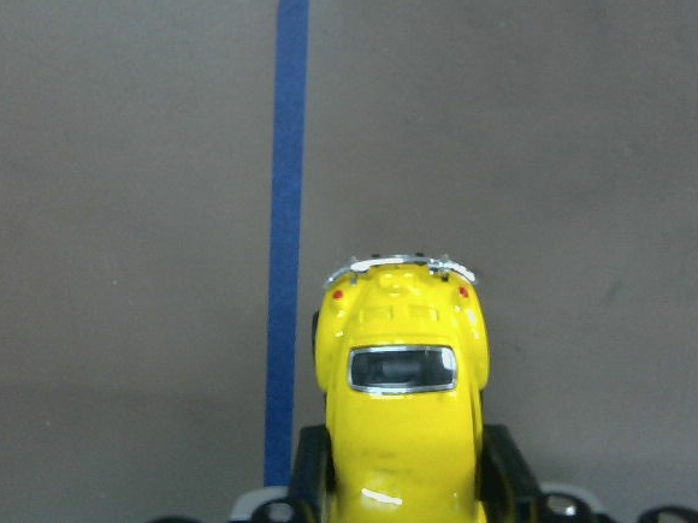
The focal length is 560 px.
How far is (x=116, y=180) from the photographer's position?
19.1cm

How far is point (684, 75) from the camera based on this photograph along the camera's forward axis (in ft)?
0.591

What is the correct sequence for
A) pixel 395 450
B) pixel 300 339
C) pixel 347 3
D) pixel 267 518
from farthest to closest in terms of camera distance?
pixel 300 339 → pixel 347 3 → pixel 395 450 → pixel 267 518

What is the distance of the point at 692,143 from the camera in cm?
18.4

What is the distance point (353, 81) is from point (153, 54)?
0.066 metres

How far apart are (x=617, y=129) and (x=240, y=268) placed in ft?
0.447

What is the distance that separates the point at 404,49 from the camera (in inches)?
7.13

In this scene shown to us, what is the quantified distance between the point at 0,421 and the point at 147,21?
153mm

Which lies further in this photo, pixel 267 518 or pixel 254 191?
pixel 254 191

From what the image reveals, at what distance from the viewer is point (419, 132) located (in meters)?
0.186

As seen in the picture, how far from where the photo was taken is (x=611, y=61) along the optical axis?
0.590ft

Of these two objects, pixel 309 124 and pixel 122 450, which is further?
pixel 122 450

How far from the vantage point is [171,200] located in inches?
7.56

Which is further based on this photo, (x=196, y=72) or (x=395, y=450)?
(x=196, y=72)

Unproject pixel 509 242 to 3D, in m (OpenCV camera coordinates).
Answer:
(0.055, -0.007, 0.192)

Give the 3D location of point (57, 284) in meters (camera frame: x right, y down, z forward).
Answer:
(-0.102, 0.008, 0.198)

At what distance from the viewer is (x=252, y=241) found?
0.194 m

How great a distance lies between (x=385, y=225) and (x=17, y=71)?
0.132 metres

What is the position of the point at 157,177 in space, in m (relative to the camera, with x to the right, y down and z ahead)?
(-0.065, -0.029, 0.191)

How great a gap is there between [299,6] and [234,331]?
0.366 ft

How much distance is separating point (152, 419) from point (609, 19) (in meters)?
0.209

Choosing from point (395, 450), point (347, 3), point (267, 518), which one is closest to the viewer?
point (267, 518)

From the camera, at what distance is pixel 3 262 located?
197 millimetres
